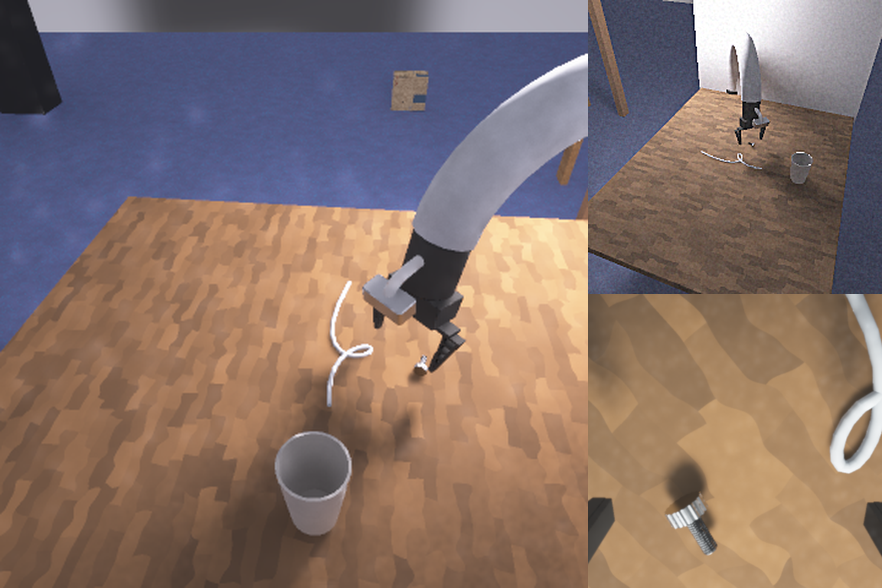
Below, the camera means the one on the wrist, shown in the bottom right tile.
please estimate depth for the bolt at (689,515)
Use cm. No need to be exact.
The camera is 14 cm from the bolt at (689,515).
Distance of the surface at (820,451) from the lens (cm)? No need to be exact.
Estimated at 16 cm.
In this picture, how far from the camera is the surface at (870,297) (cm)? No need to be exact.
It's about 15 cm away.
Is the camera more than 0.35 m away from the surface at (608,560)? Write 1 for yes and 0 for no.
0
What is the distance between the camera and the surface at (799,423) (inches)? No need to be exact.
Depth: 6 in.
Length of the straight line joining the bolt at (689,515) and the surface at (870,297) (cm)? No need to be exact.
roughly 13 cm
